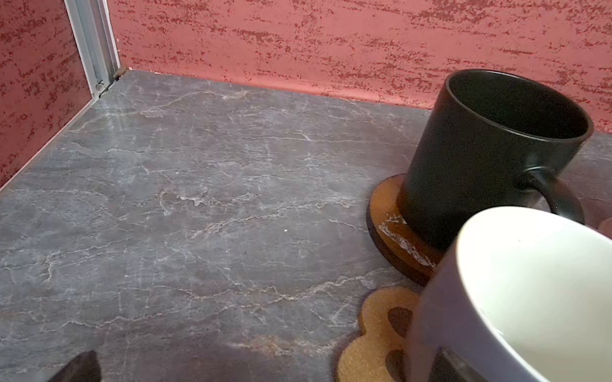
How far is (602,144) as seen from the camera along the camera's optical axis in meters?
0.42

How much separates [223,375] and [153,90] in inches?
12.62

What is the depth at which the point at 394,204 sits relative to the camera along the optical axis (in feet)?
0.93

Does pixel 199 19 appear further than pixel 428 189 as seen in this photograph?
Yes

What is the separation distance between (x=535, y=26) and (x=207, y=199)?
1.294 ft

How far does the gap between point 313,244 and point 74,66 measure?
1.246ft

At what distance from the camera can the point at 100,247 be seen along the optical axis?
228 mm

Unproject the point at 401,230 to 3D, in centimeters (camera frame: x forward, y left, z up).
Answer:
(26.5, -6.9, -2.7)

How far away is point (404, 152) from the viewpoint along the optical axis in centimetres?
36.0

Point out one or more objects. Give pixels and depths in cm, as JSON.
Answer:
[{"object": "black cup", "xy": [488, 160], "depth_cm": 20.5}, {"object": "brown disc", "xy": [393, 217], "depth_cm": 27.4}, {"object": "lavender cup", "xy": [565, 325], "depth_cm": 17.5}, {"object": "paw-shaped coaster", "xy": [369, 366], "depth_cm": 20.0}]

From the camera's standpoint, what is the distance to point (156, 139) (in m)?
0.32

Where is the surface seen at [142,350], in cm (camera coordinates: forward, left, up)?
(18.8, 9.5, -8.6)

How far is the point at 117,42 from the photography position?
421 mm

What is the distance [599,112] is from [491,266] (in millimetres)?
400

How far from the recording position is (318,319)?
219 millimetres

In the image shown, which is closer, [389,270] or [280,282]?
[280,282]

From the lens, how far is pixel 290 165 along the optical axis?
32.2 centimetres

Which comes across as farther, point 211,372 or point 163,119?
point 163,119
